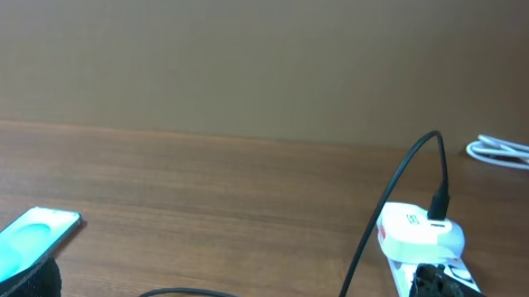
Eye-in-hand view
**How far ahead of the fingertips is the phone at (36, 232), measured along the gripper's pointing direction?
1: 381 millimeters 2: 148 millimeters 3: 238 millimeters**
3

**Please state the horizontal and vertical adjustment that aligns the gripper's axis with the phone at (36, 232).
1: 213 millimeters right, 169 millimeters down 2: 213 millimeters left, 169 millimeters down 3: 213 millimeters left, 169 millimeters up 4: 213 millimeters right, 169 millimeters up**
2

